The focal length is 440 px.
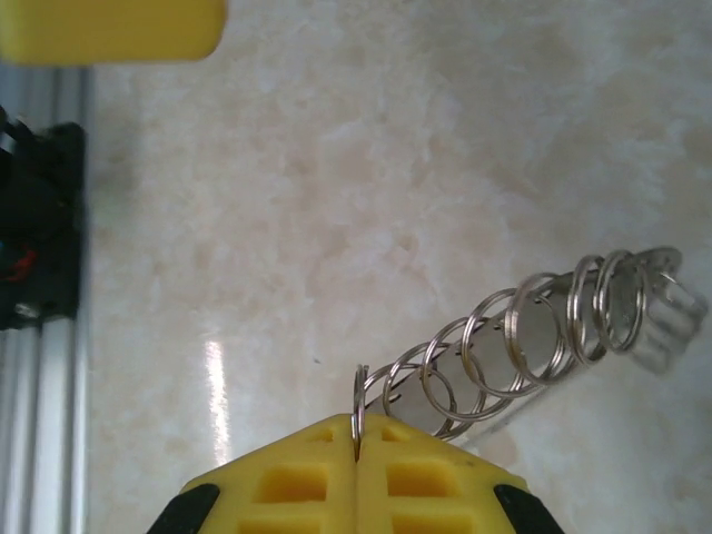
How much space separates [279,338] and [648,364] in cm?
25.0

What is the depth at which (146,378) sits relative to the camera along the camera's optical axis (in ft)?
1.07

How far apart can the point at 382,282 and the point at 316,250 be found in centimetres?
5.8

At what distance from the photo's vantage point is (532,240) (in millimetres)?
324

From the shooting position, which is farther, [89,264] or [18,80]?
[18,80]

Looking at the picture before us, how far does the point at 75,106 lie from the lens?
1.448 ft

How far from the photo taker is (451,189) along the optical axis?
348mm

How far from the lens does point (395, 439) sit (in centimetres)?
8.0

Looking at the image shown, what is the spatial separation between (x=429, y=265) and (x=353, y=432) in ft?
0.84

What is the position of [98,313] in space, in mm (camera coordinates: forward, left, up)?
(352, 209, -34)

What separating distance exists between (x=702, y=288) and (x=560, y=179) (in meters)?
0.12

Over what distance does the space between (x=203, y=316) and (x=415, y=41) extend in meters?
0.31

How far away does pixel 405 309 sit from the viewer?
1.044 feet

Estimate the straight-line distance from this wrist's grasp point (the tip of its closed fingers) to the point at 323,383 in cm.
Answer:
22.0

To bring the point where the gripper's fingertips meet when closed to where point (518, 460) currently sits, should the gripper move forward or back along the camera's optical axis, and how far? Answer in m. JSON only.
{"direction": "forward", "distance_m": 0.180}

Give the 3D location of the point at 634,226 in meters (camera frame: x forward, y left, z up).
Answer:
(0.316, -0.203, 0.033)

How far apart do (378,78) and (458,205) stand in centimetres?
15.0

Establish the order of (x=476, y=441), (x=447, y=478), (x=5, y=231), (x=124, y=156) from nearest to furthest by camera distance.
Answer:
(x=447, y=478), (x=476, y=441), (x=5, y=231), (x=124, y=156)

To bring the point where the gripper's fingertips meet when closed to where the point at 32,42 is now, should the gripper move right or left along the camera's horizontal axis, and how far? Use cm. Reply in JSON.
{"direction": "left", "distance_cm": 5.9}

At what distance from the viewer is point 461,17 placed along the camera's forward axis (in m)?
0.41

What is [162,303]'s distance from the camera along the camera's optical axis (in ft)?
1.14

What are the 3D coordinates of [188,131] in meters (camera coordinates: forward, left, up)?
(0.408, 0.157, 0.131)

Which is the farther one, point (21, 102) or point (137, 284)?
point (21, 102)

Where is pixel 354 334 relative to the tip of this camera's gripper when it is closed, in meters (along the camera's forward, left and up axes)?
(0.224, 0.002, -0.010)

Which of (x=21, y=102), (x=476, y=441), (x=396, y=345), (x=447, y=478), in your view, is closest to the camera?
(x=447, y=478)

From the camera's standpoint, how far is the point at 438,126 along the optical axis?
1.219 feet
